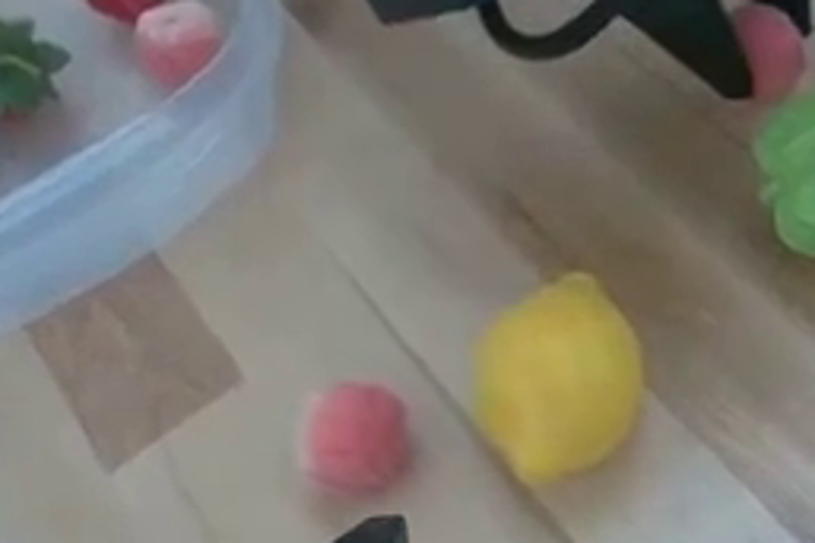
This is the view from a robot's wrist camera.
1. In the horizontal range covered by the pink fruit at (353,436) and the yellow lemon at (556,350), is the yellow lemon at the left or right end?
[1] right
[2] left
[1]
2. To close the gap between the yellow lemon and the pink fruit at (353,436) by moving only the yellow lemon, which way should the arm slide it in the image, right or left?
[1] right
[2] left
[2]
